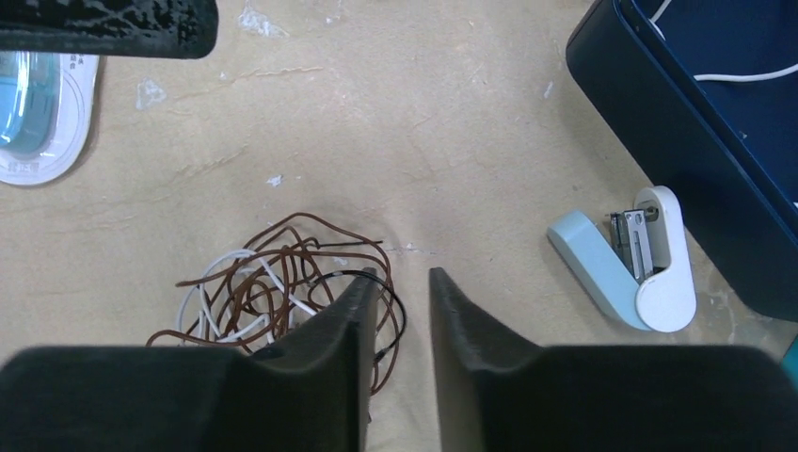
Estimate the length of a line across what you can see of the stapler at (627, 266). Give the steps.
True size ≈ 5.5 cm
Edge pixels: (611, 214), (648, 329)
Size in the image = √((648 - 611)² + (329 - 214)²) = 121 px
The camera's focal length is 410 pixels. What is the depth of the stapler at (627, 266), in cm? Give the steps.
Depth = focal length · true size / size in the image = 410 · 5.5 / 121 = 18.6 cm
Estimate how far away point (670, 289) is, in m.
0.180
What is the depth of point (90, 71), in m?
0.219
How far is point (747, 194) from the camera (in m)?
0.160
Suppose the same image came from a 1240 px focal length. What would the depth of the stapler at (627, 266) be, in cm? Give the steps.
Depth = focal length · true size / size in the image = 1240 · 5.5 / 121 = 56.4 cm
